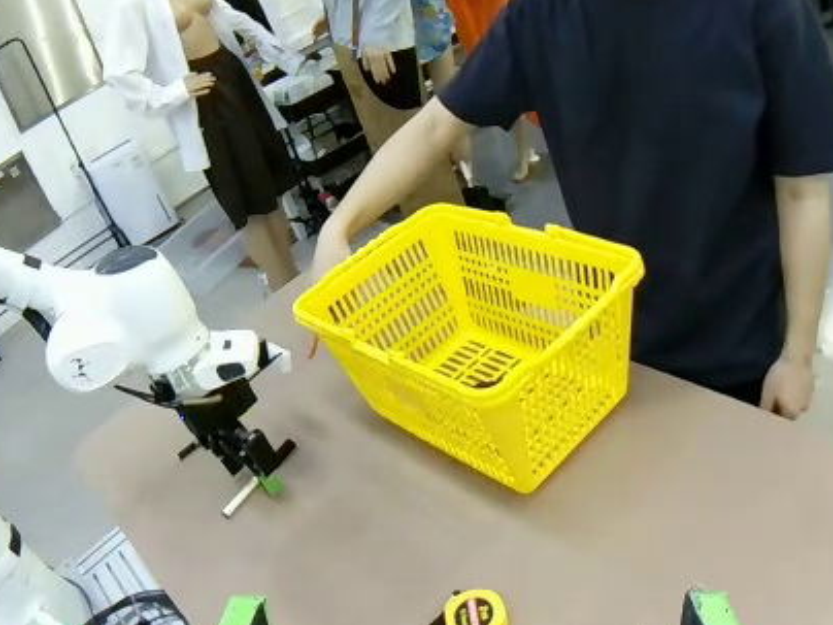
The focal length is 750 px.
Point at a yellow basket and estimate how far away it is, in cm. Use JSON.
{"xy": [481, 329], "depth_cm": 103.1}
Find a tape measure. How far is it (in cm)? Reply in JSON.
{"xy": [473, 617], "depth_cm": 68.6}
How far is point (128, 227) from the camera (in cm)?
419.2
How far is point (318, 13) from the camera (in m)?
2.918
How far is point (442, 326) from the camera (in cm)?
102.4
